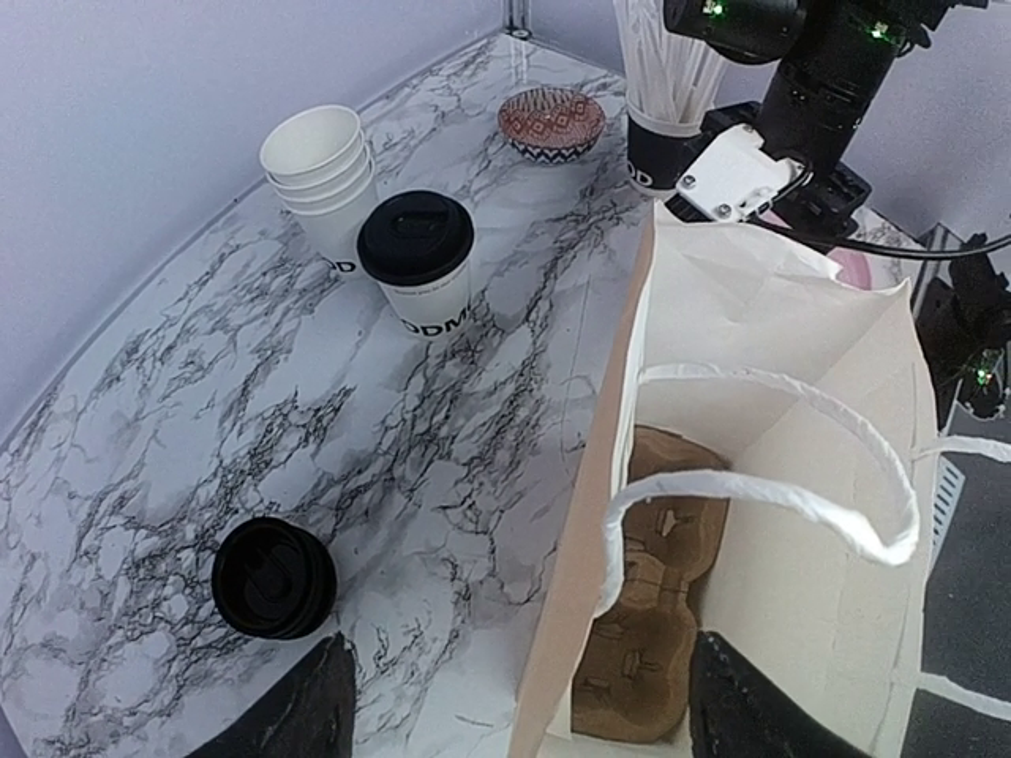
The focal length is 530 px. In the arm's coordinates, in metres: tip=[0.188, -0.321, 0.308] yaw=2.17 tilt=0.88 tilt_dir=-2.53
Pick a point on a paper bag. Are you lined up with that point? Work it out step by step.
Paper bag: pixel (746, 354)
Spot straight below the gripper: (526, 641)
Gap right in the image ≈ 0.107 m
Gap up in the image ≈ 0.124 m
Image right, in the arm's axes = (cos(yaw), sin(yaw)) = (cos(2.17), sin(2.17)) = (-0.564, 0.826)
Image up, in the arm's axes = (-sin(yaw), cos(yaw)) = (-0.826, -0.564)
Move = gap right × image right + gap up × image up = 0.107 × (-0.564, 0.826) + 0.124 × (-0.826, -0.564) = (-0.163, 0.018) m
Goal = tip + move = (0.188, -0.321) + (-0.163, 0.018) = (0.025, -0.303) m
Distance to move = √((-0.163)² + 0.018²) = 0.164 m
Lined up (within 0.02 m)? 0.164 ≥ 0.02, so no
